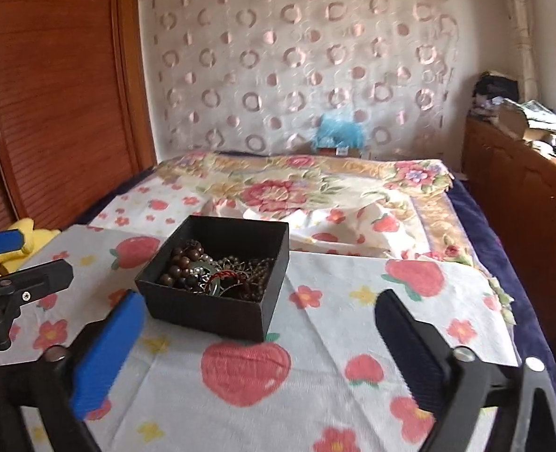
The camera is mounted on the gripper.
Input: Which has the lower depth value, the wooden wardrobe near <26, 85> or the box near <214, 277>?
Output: The box.
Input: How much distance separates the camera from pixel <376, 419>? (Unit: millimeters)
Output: 182 mm.
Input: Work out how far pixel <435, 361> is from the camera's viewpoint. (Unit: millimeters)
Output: 66 mm.
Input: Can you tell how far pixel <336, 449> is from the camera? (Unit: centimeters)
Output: 16.4 cm.
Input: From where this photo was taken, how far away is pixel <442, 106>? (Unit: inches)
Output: 66.9 in.
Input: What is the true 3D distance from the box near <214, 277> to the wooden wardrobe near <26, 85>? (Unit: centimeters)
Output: 97.8 cm.
